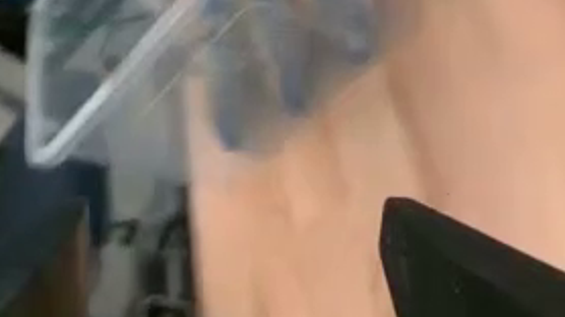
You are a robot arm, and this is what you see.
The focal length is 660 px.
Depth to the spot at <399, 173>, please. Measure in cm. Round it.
Looks like 40 cm.
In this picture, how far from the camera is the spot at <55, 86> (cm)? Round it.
Depth: 48 cm.
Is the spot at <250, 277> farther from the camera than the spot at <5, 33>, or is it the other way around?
The spot at <5, 33> lies farther out.
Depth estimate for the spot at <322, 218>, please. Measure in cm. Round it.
Estimated at 43 cm.
